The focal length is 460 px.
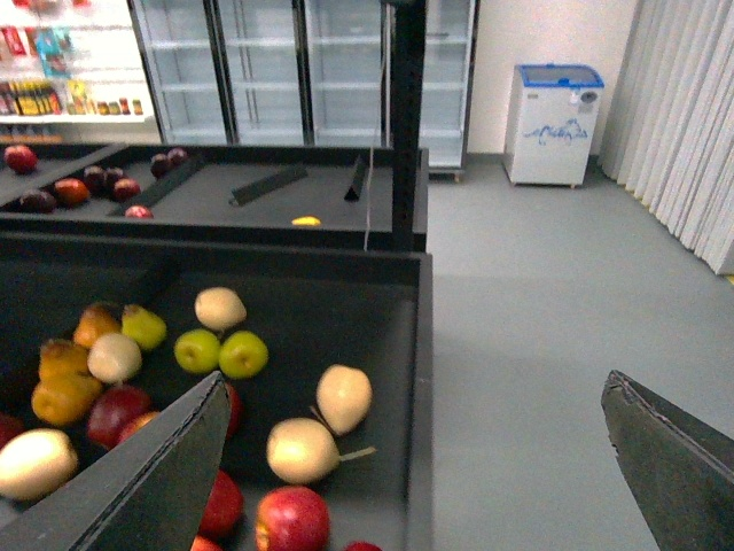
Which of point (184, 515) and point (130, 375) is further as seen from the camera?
point (130, 375)

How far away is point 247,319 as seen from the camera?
869mm

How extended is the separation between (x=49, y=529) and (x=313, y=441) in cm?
53.4

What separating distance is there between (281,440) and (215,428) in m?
0.506

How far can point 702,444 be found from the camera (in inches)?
2.95

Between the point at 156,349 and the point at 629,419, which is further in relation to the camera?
the point at 156,349

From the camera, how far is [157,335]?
79.9 centimetres

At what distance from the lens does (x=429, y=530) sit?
1.521ft

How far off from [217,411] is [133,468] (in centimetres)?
2.5

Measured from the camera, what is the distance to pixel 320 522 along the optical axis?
1.578ft

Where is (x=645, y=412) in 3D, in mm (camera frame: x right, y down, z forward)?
(52, 25, 85)

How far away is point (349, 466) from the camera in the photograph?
0.600 meters

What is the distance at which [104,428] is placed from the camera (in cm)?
58.7

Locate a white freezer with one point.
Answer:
(556,109)

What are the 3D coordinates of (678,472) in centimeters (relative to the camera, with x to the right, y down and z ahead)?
(5.3, 3.3, 7.8)

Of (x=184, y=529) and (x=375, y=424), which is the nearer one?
(x=184, y=529)

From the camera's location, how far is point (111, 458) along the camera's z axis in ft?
0.241

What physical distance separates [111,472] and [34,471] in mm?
624
